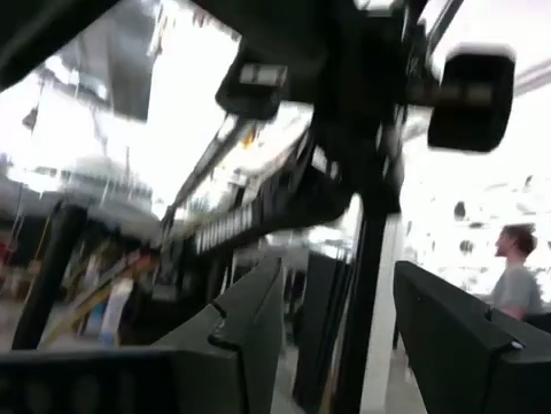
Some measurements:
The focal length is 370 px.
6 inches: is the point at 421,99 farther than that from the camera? Yep
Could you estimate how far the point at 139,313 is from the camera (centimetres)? Looks like 45.5 centimetres.
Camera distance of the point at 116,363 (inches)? About 1.4 inches from the camera.
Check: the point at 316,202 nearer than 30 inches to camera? Yep
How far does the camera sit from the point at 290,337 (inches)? Close to 172.8 inches.
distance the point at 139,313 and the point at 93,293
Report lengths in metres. roughly 0.701 metres
